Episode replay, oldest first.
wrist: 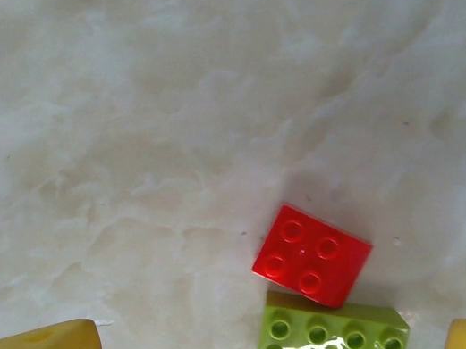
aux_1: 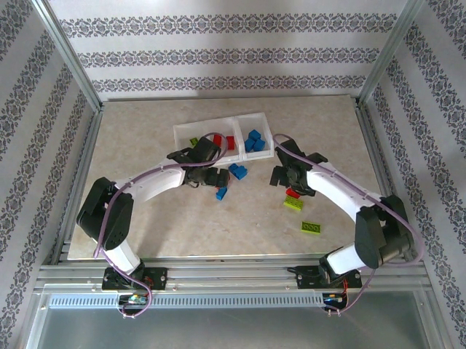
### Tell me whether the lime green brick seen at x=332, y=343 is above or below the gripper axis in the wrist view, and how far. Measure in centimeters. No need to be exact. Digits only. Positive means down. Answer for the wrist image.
5

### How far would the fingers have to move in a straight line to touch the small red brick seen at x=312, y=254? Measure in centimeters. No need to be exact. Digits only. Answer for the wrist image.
6

